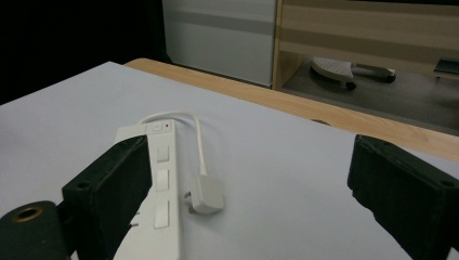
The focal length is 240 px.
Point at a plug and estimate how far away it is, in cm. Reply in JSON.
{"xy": [206, 193], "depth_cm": 24.2}
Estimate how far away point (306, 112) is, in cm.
43.5
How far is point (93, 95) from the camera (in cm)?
47.8
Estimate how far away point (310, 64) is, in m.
2.013
